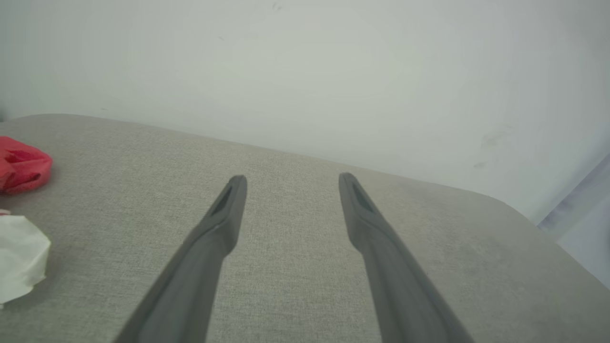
Is the spot at pixel x=545, y=292 set back farther from the camera than the spot at pixel x=319, y=307?
[A] Yes
[B] No
Answer: [A] Yes
Which is at less depth: the spot at pixel x=506, y=99 or the spot at pixel x=84, y=15?
[A] the spot at pixel x=84, y=15
[B] the spot at pixel x=506, y=99
Answer: [A] the spot at pixel x=84, y=15
So how far away from us is the spot at pixel x=311, y=133 in this picture?
[A] 26 inches
[B] 84 inches
[C] 47 inches
Answer: [A] 26 inches
Depth estimate for the spot at pixel x=520, y=250, please.
[A] 109 inches
[B] 57 inches
[C] 16 inches
[D] 30 inches
Answer: [C] 16 inches
what depth is the spot at pixel x=263, y=81 at
[A] 33 inches
[B] 16 inches
[C] 23 inches
Answer: [C] 23 inches
